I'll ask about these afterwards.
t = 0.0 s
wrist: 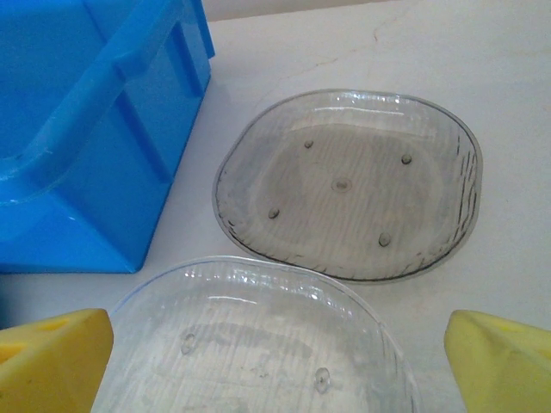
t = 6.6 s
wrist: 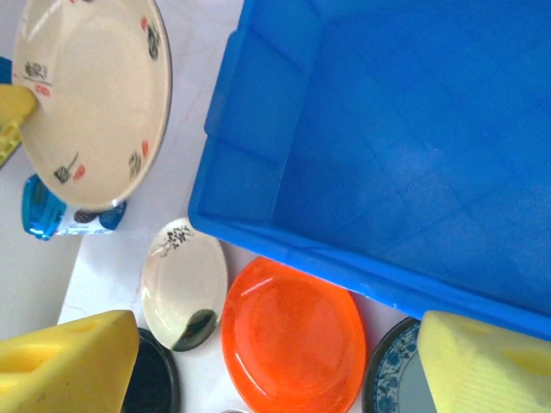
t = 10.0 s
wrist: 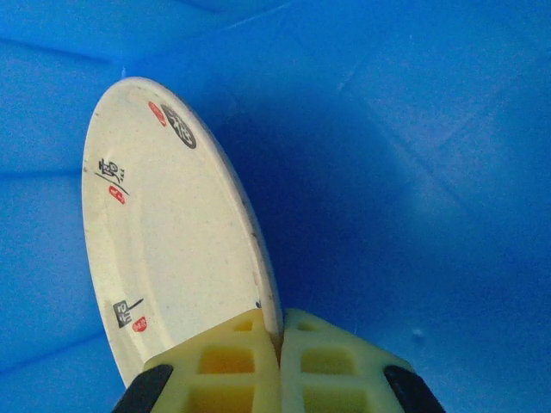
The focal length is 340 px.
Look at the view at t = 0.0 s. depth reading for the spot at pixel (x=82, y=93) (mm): 143
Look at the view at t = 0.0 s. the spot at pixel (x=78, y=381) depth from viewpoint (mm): 81
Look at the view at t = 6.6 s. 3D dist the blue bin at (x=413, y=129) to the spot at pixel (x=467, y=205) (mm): 72
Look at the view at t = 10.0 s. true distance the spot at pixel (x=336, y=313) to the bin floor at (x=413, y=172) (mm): 56
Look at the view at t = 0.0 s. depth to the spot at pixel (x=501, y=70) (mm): 257
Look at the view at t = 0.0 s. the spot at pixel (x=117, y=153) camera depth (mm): 172
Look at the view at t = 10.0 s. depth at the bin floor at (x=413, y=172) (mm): 95
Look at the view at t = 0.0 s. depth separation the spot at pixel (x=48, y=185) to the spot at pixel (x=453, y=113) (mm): 112
